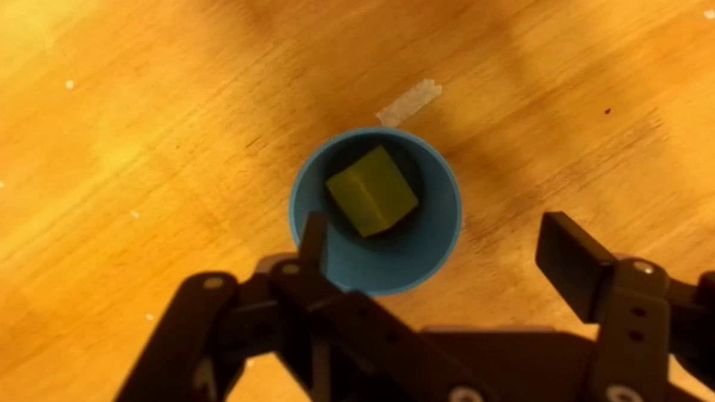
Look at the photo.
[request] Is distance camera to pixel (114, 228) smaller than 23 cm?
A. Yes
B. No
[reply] B. No
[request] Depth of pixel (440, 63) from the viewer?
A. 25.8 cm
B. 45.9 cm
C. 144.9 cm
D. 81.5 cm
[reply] A. 25.8 cm
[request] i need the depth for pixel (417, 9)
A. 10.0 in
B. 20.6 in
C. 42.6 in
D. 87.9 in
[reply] A. 10.0 in
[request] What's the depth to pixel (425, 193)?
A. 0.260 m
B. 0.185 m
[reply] A. 0.260 m
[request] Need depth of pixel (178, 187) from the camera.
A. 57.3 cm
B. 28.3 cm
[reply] B. 28.3 cm
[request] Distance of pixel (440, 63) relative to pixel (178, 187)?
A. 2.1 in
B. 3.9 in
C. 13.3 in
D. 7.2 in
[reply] D. 7.2 in
